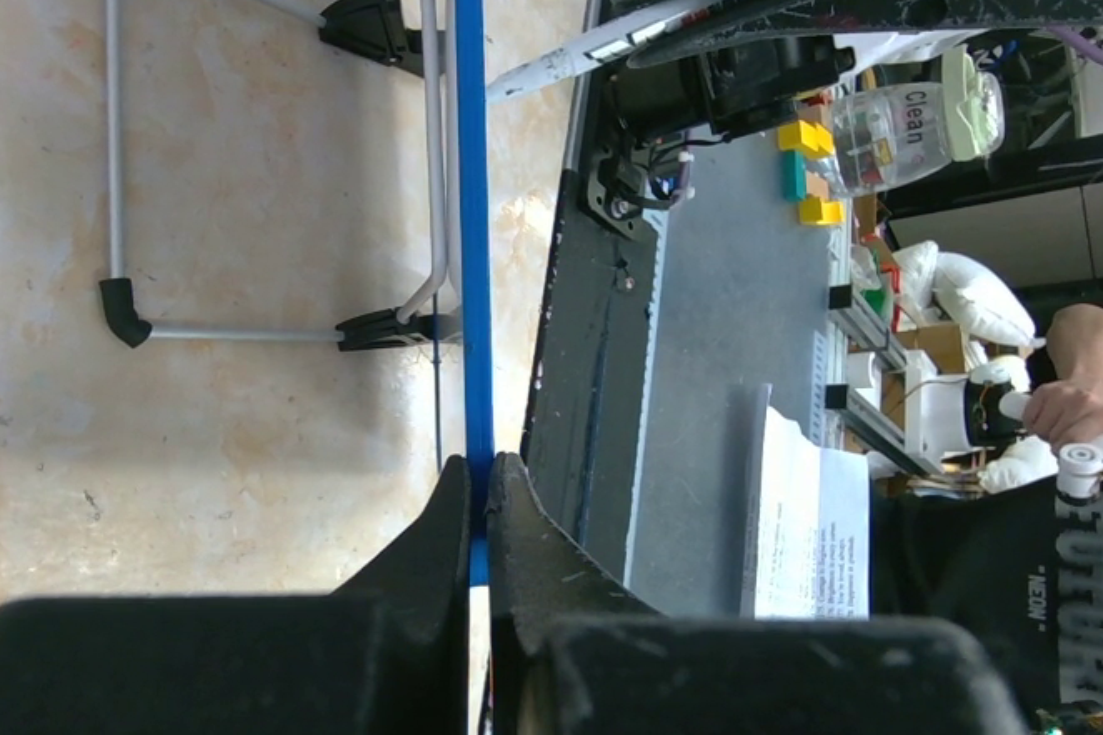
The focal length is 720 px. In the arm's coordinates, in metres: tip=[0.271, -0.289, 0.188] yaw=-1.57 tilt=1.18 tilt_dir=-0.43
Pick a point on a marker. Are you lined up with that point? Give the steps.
Marker: at (607, 44)
Spot straight below the gripper: (158, 472)
Error right in the image ≈ 0.055 m
Error up in the image ≈ 0.123 m
Image right, in the arm's axes = (cos(yaw), sin(yaw)) = (cos(-1.57), sin(-1.57)) = (0.001, -1.000)
Image up, in the arm's axes = (-sin(yaw), cos(yaw)) = (1.000, 0.001)
Move = error right * image right + error up * image up = 0.055 * (0.001, -1.000) + 0.123 * (1.000, 0.001) = (0.123, -0.055) m
Target = tip + move = (0.271, -0.289) + (0.123, -0.055) = (0.394, -0.344) m
Distance to move = sqrt(0.123^2 + (-0.055)^2) = 0.135 m
Lined up (within 0.02 m)? 0.135 >= 0.02, so no
